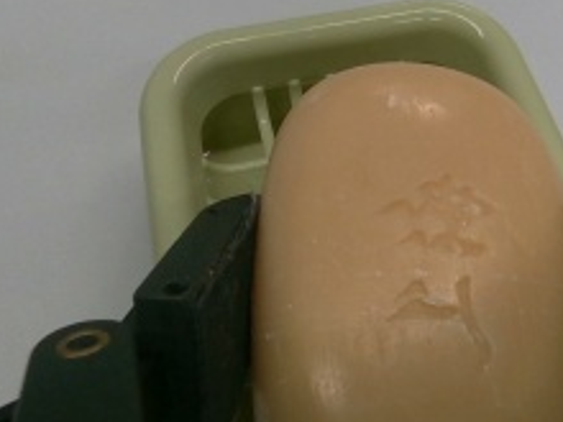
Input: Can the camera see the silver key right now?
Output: no
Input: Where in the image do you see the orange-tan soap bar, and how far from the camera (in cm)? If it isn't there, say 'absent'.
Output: [423, 305], 7.3 cm
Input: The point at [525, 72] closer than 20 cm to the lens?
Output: yes
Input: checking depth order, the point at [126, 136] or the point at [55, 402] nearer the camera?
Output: the point at [55, 402]
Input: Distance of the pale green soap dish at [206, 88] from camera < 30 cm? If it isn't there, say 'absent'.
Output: yes
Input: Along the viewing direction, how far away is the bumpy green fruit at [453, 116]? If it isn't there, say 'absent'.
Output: absent
